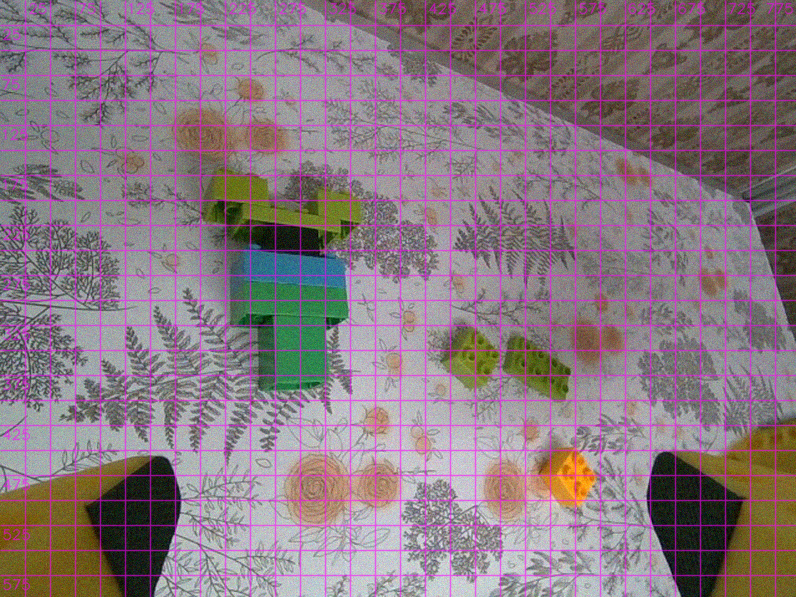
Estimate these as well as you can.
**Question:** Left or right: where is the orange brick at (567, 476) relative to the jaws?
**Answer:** right

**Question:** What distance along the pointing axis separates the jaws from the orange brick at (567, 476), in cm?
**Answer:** 20.0

